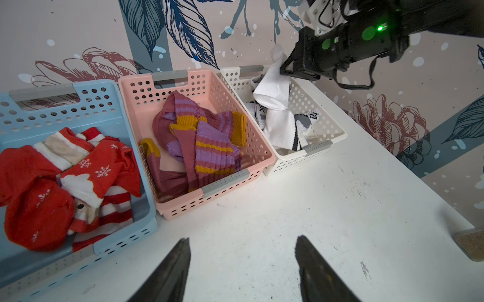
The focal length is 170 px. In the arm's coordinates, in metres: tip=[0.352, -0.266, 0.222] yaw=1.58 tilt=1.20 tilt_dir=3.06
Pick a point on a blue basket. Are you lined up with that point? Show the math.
Blue basket: at (56, 263)
Where the gripper would land if lowered straight down: (211, 282)
Offset right in the picture ≈ -0.157 m
Offset up in the picture ≈ 0.005 m
Picture right, in the arm's axes = (cos(yaw), sin(yaw)) = (cos(1.58), sin(1.58)) = (-0.009, 1.000)
Picture up, in the arm's axes = (-sin(yaw), cos(yaw)) = (-1.000, -0.009)
Move = offset right · picture right + offset up · picture up = -0.157 · (-0.009, 1.000) + 0.005 · (-1.000, -0.009) = (-0.004, -0.157) m
Goal = tip + move = (0.352, -0.266) + (-0.004, -0.157) = (0.348, -0.423) m
Distance to move = √((-0.004)² + (-0.157)²) = 0.157 m
Lined up (within 0.02 m)? 0.157 ≥ 0.02, so no
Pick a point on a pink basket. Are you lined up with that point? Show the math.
Pink basket: at (143, 99)
Where the gripper would land if lowered straight down: (211, 282)
Offset right in the picture ≈ -0.194 m
Offset up in the picture ≈ 0.319 m
Picture right, in the arm's axes = (cos(yaw), sin(yaw)) = (cos(1.58), sin(1.58)) = (-0.009, 1.000)
Picture up, in the arm's axes = (-sin(yaw), cos(yaw)) = (-1.000, -0.009)
Move = offset right · picture right + offset up · picture up = -0.194 · (-0.009, 1.000) + 0.319 · (-1.000, -0.009) = (-0.317, -0.197) m
Goal = tip + move = (0.352, -0.266) + (-0.317, -0.197) = (0.035, -0.463) m
Distance to move = √((-0.317)² + (-0.197)²) = 0.373 m
Lined up (within 0.02 m)? 0.373 ≥ 0.02, so no
